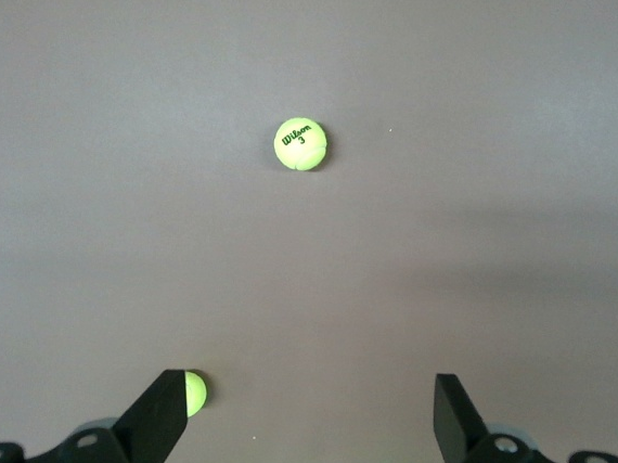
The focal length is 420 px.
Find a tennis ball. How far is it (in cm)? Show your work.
Position in the image: (301, 139)
Endpoints: (274, 144), (326, 144)
Span in pixels = 326 - 274 = 52 px
True span ≈ 6.7 cm
Distance from the camera = focal length · true span / span in pixels = 420 · 6.7 / 52 = 54.1 cm
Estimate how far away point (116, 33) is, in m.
0.578
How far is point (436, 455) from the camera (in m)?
0.668
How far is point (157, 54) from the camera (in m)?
0.580
